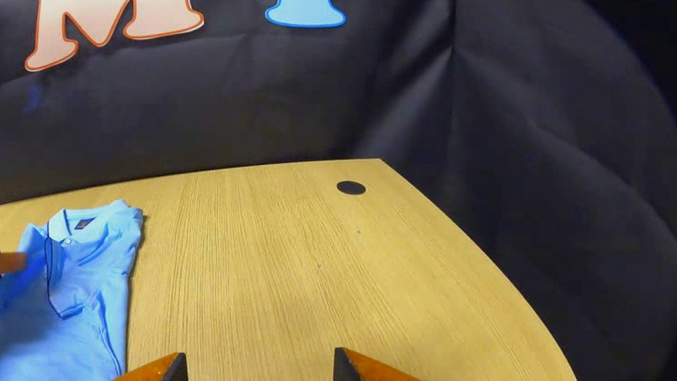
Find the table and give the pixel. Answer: <316, 264>
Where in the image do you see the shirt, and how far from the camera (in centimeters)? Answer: <61, 328>, 17 cm
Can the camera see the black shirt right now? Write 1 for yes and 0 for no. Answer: 0
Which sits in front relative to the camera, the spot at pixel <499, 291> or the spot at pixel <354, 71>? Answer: The spot at pixel <499, 291>
